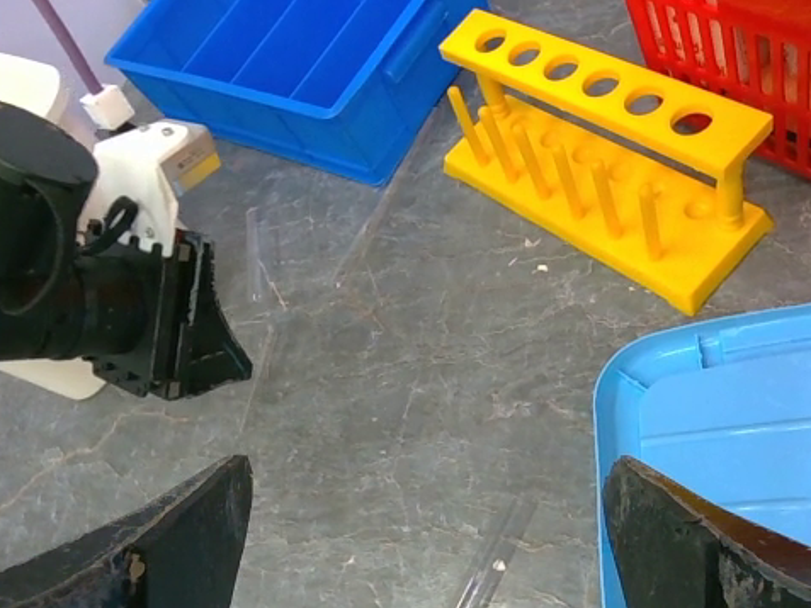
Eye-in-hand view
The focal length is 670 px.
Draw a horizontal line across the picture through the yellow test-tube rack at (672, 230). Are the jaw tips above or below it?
Below

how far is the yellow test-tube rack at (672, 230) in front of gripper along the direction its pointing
26.0 cm

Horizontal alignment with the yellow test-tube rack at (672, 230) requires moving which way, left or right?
Right

